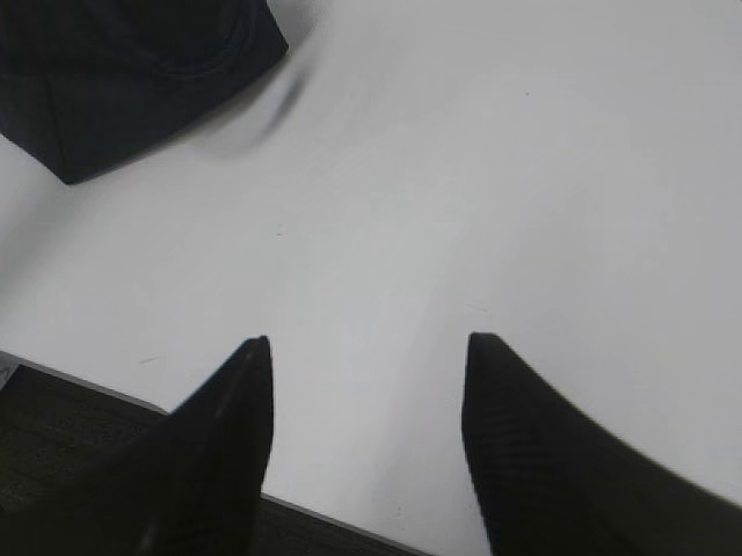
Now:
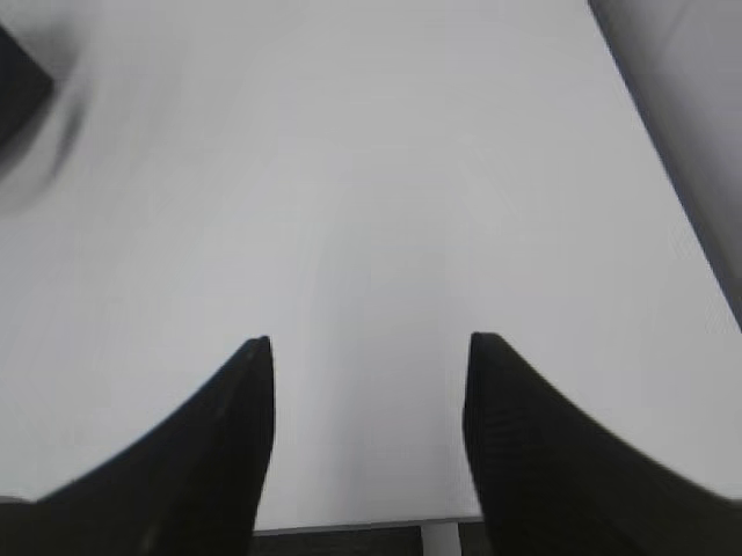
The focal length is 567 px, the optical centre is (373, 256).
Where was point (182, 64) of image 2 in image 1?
[404, 56]
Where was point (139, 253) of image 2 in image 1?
[320, 225]
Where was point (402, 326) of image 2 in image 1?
[554, 378]
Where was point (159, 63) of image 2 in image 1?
[384, 50]
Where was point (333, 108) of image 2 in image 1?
[540, 132]
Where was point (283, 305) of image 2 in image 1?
[438, 316]
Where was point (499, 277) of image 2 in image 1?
[677, 361]
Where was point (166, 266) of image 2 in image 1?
[340, 245]
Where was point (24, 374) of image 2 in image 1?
[198, 304]
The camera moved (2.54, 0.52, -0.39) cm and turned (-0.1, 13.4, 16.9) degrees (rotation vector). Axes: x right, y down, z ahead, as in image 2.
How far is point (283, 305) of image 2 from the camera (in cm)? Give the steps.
In image 1: (438, 316)
Lens distortion: small
Corrected for the turn = (438, 316) rotated by (0.1, -13.4, -16.9) degrees = (321, 313)
Shift in x = 321 - 283 = 38 px
Pixels from centre = 321 - 373 = -52 px
Depth = (focal length × move right - pixels from centre × move ahead) / shift = (567 × 2.54 - (-52) × (-0.39)) / 38 = (1440.18 - 20.28) / 38 = 1419.9 / 38 = 37.4 cm
